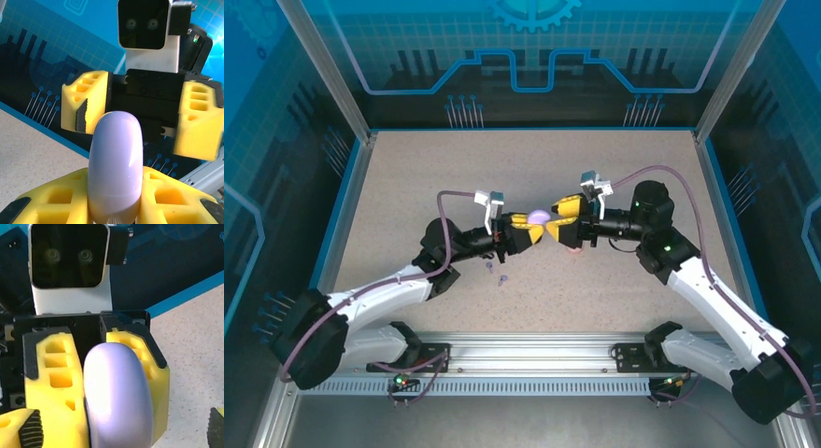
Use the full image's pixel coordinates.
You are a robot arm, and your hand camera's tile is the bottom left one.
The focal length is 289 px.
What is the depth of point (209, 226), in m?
0.77
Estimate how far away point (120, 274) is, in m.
0.77
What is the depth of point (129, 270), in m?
0.77
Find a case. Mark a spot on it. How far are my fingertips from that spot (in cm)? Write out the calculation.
Where the fingertips would meet: at (124, 423), depth ≈ 9.3 cm
Case: at (117, 416), depth ≈ 9.5 cm
Forward = object depth − fingertip depth = 9.5 − 9.3 = 0.2 cm
Right of the fingertips ≈ -0.2 cm
Down from the fingertips ≈ -0.1 cm
Total distance = √(forward² + right² + down²) = √(0.2² + (-0.2)² + (-0.1)²) = 0.3 cm
